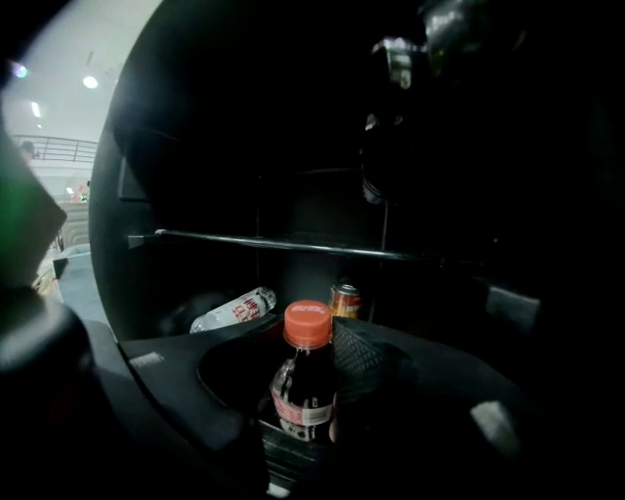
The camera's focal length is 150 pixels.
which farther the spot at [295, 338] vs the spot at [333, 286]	the spot at [333, 286]
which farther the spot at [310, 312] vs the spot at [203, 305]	the spot at [203, 305]
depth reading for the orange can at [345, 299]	0.24 m
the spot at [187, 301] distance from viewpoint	0.20 m
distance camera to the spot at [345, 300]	0.24 m
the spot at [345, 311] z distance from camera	0.24 m
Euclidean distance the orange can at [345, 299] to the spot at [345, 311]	0.02 m
